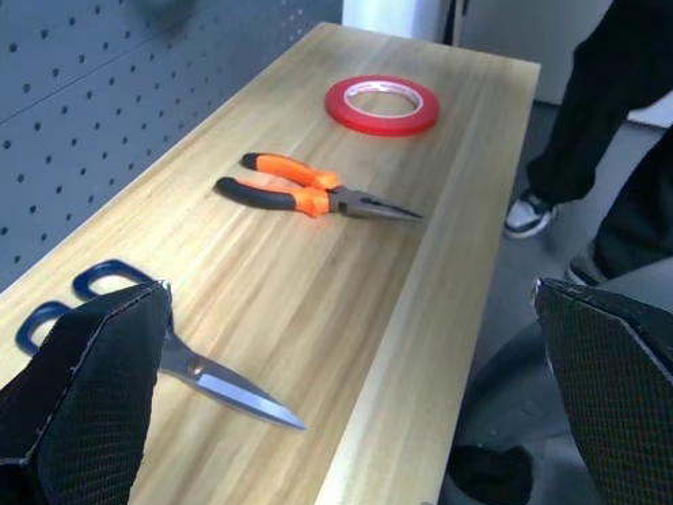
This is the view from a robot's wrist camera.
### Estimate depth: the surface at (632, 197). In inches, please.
The camera is 45.8 in from the surface at (632, 197).

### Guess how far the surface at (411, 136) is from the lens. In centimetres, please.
The depth is 50.9 cm.

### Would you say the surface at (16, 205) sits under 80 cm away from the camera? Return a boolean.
True

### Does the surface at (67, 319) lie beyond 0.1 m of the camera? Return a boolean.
False

